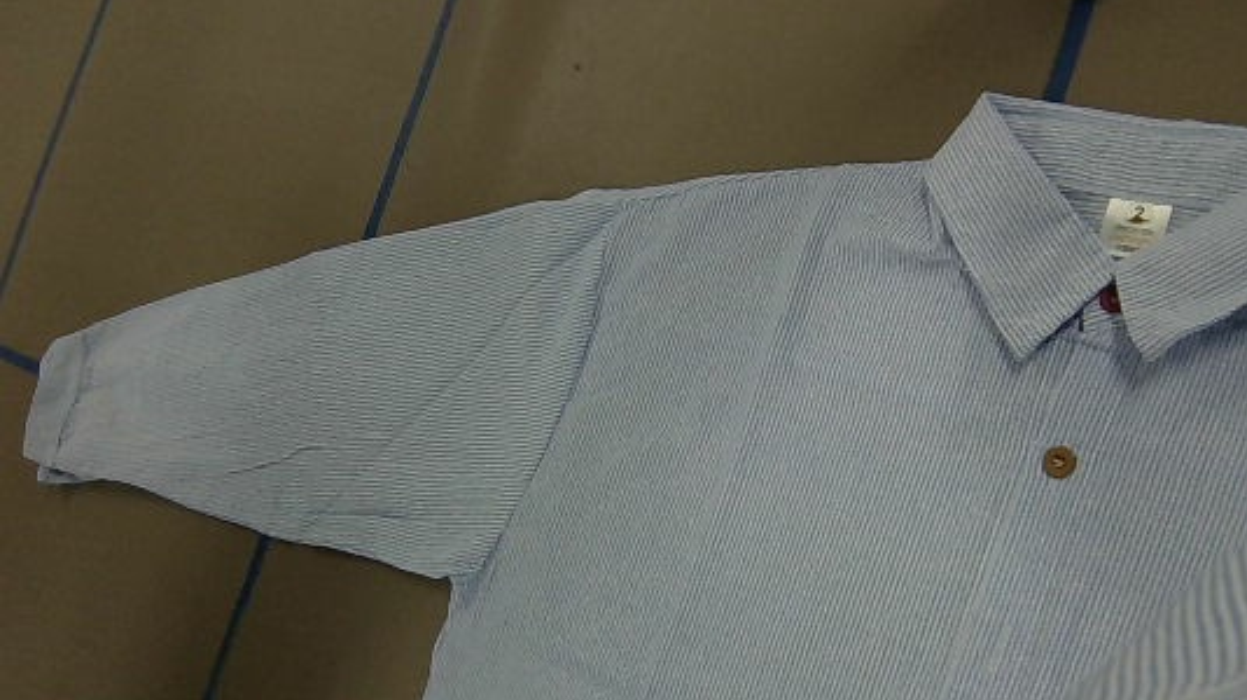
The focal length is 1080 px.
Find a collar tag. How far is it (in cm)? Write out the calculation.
Pixel: (1133, 225)
Opposite edges: (1103, 226), (1163, 233)
Span in the image = sqrt((1163 - 1103)^2 + (233 - 226)^2) = 60 px
True span: about 2.4 cm
Depth = focal length * true span / span in the image = 1080 * 2.4 / 60 = 43.2 cm
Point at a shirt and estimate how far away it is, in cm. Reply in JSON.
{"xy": [797, 474], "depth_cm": 49.9}
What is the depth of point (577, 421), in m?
0.567
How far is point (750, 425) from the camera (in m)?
0.515
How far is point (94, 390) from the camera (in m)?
0.774
